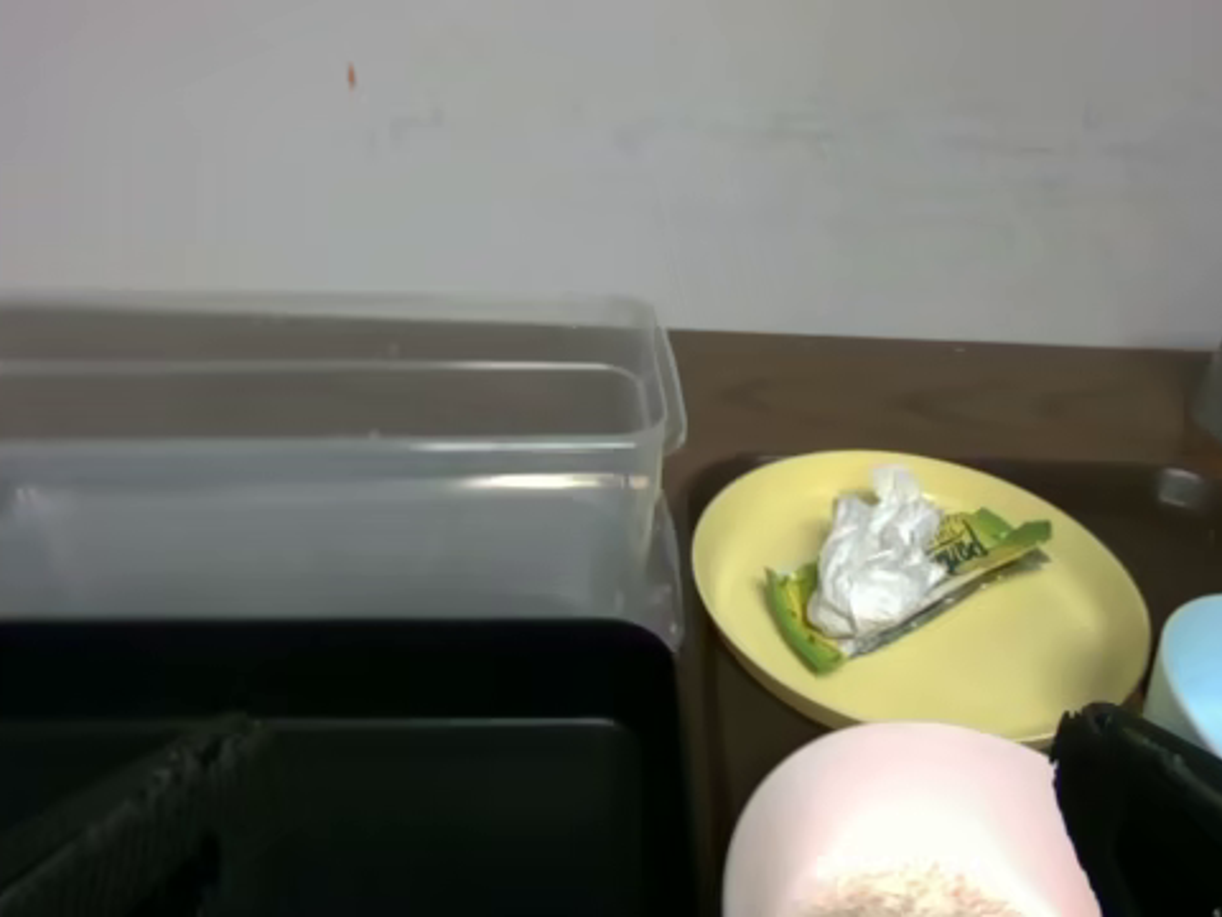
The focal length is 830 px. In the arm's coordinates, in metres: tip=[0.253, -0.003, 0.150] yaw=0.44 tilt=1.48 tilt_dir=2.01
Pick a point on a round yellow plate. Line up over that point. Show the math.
Round yellow plate: pixel (1037, 650)
Going straight down, the gripper lands: below the picture
Gap right in the picture: about 0.161 m
Gap up in the picture: about 0.183 m
Picture right, in the arm's axes = (cos(yaw), sin(yaw)) = (cos(0.44), sin(0.44)) = (0.905, 0.426)
Picture up, in the arm's axes = (-sin(yaw), cos(yaw)) = (-0.426, 0.905)
Move = gap right * picture right + gap up * picture up = 0.161 * (0.905, 0.426) + 0.183 * (-0.426, 0.905) = (0.068, 0.234) m
New position = tip + move = (0.253, -0.003) + (0.068, 0.234) = (0.321, 0.231) m
Length of the move = sqrt(0.068^2 + 0.234^2) = 0.244 m
Already lined up (within 0.02 m)? 0.244 >= 0.02, so no
